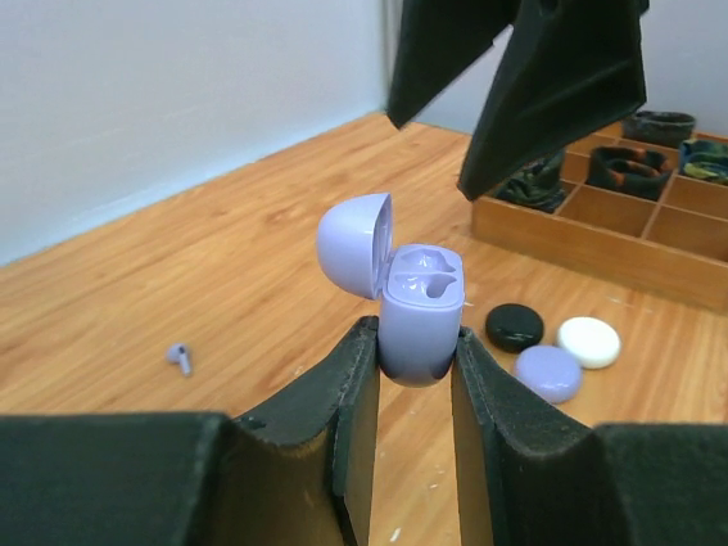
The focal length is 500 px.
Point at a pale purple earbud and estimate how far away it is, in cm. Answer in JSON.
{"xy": [177, 352], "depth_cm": 39.3}
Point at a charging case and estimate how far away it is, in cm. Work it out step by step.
Position in the image: (415, 279)
Edge pixels: (352, 200), (450, 361)
Apparent size = √((450 - 352)² + (361 - 200)²) = 188 px
Actual size ≈ 4.8 cm
Distance = focal length × actual size / apparent size = 500 × 4.8 / 188 = 12.8 cm
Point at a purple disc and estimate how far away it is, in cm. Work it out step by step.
Position in the image: (546, 369)
Edge pixels: (523, 352), (577, 391)
Apparent size = √((577 - 523)² + (391 - 352)²) = 67 px
Actual size ≈ 4.8 cm
Distance = focal length × actual size / apparent size = 500 × 4.8 / 67 = 35.8 cm
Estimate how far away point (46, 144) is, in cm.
53.3
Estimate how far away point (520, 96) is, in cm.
18.3
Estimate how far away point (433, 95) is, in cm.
25.3
